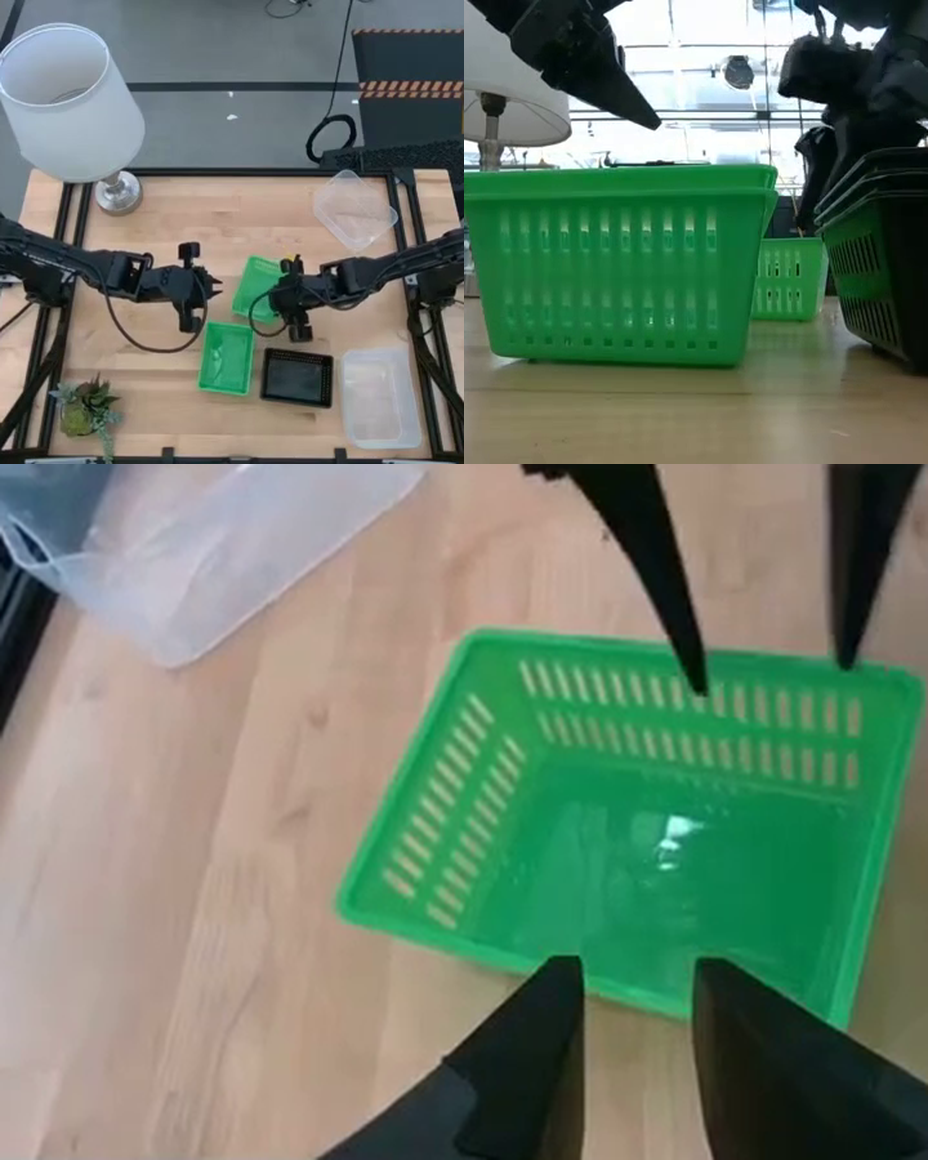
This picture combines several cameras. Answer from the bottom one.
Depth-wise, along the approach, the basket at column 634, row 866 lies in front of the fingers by 18.1 centimetres.
